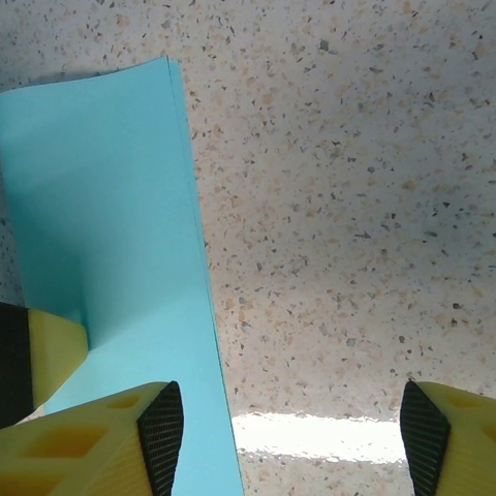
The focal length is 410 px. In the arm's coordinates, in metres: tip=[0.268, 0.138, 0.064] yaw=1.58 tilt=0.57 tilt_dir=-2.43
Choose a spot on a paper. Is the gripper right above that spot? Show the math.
Paper: pixel (96, 154)
Going straight down, the gripper lands at: (351, 344)
Offset right in the image ~ -0.119 m
Offset up in the image ~ 0.078 m
Image right, in the arm's axes = (cos(yaw), sin(yaw)) = (cos(1.58), sin(1.58)) = (-0.009, 1.000)
Image up, in the arm's axes = (-sin(yaw), cos(yaw)) = (-1.000, -0.009)
Move = offset right * image right + offset up * image up = -0.119 * (-0.009, 1.000) + 0.078 * (-1.000, -0.009) = (-0.077, -0.120) m
Goal = tip + move = (0.268, 0.138) + (-0.077, -0.120) = (0.191, 0.018) m
Distance to move = sqrt((-0.077)**2 + (-0.120)**2) = 0.143 m
Lined up (within 0.02 m)? 0.143 >= 0.02, so no
